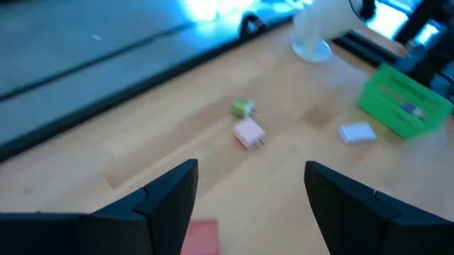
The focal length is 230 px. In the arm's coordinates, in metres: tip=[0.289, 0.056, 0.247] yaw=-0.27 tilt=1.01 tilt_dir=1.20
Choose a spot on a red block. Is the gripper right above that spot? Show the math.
Red block: pixel (201, 244)
Going straight down, the gripper lands at: (211, 249)
Offset right in the picture ≈ -0.012 m
Offset up in the picture ≈ 0.004 m
Picture right, in the arm's axes = (cos(yaw), sin(yaw)) = (cos(-0.27), sin(-0.27)) = (0.964, -0.267)
Picture up, in the arm's axes = (-sin(yaw), cos(yaw)) = (0.267, 0.964)
Move = offset right · picture right + offset up · picture up = -0.012 · (0.964, -0.267) + 0.004 · (0.267, 0.964) = (-0.011, 0.007) m
Goal = tip + move = (0.289, 0.056) + (-0.011, 0.007) = (0.278, 0.063) m
Length of the move = √((-0.011)² + 0.007²) = 0.013 m
Lined up (within 0.02 m)? 0.013 < 0.02, so yes
